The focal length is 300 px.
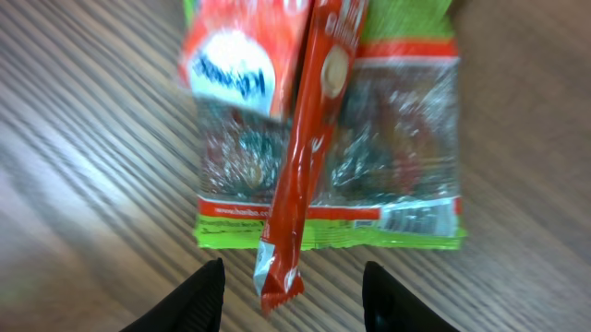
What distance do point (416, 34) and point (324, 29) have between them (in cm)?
4.8

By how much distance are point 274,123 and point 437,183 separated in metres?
0.082

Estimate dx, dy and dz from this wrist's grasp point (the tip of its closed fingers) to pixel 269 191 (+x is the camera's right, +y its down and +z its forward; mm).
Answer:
(-11, -22, 50)

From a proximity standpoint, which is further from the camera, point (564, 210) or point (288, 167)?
point (564, 210)

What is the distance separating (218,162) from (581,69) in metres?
0.191

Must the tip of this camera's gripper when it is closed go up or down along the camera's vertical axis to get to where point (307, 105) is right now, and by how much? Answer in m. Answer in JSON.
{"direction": "up", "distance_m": 0.056}

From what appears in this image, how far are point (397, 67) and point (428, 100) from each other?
2.2 cm

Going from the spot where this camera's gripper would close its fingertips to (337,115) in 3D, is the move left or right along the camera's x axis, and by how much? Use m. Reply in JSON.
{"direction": "right", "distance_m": 0.019}

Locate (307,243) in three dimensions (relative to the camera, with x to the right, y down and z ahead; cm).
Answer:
(0.8, 4.2, 16.1)

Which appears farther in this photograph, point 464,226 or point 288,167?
point 464,226

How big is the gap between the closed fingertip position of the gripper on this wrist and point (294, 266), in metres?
0.028

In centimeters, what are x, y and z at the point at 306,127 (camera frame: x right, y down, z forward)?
(0.5, -1.4, 11.1)

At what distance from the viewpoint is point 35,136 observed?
6.87 inches

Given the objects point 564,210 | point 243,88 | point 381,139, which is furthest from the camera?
point 564,210

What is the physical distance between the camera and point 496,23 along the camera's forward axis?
6.04 inches

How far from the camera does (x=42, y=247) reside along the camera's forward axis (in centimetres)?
18.1

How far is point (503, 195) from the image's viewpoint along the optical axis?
0.161 m

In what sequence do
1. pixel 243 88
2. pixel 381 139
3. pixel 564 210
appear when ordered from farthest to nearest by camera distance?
pixel 564 210, pixel 381 139, pixel 243 88

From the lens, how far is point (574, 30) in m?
0.152

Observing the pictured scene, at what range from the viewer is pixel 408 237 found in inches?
6.02

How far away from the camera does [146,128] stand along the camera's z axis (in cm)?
17.0

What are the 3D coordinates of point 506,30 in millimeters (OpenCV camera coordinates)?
(111, -70, 154)

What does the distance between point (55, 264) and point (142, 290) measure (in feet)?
0.185

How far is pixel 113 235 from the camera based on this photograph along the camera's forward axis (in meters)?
0.177

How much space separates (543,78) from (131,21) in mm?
223

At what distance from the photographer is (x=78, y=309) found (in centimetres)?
18.3

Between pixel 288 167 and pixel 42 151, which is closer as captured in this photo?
pixel 288 167
